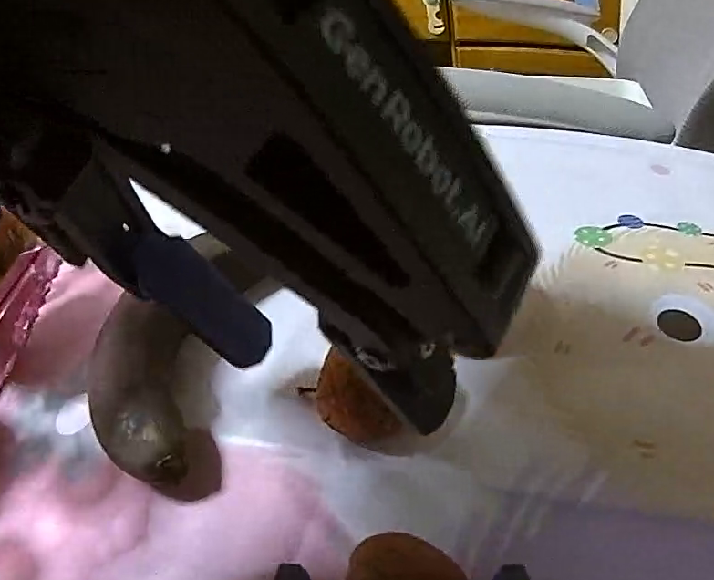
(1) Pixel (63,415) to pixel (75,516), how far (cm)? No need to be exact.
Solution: 6 centimetres
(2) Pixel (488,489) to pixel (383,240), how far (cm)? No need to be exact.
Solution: 10 centimetres
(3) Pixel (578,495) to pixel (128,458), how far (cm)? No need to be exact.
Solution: 13 centimetres
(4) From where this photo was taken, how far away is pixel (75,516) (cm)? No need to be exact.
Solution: 16 centimetres
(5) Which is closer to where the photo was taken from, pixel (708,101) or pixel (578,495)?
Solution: pixel (578,495)
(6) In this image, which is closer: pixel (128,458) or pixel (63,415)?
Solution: pixel (128,458)
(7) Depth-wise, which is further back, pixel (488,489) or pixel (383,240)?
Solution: pixel (488,489)
